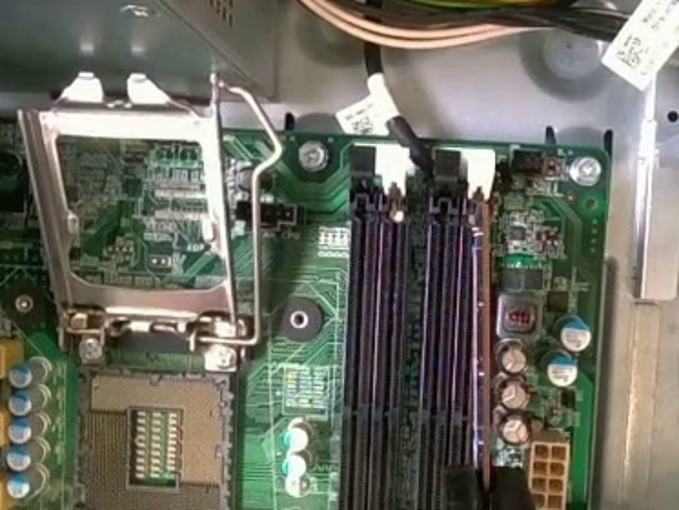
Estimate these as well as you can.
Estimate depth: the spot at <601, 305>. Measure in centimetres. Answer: Seen from the camera, the spot at <601, 305> lies at a depth of 18.8 cm.
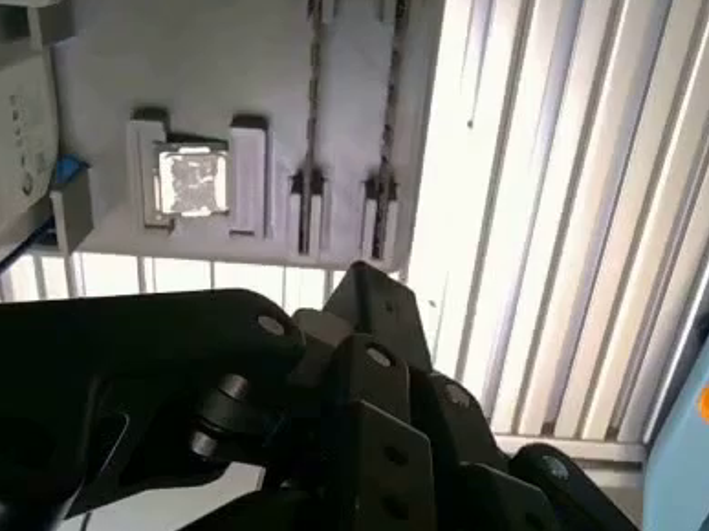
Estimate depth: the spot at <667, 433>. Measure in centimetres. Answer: Seen from the camera, the spot at <667, 433> lies at a depth of 39.9 cm.
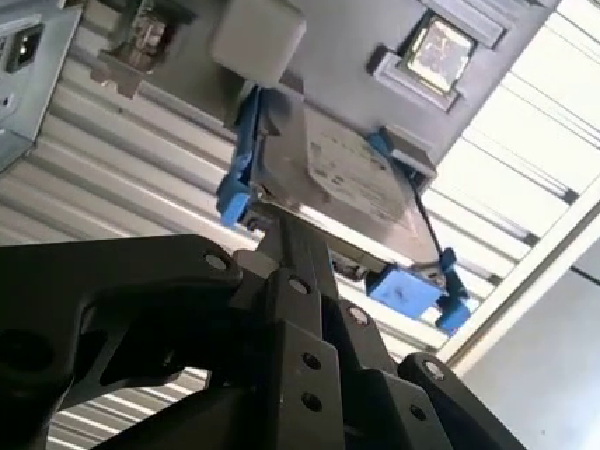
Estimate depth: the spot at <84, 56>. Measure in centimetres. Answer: Seen from the camera, the spot at <84, 56> lies at a depth of 33.7 cm.
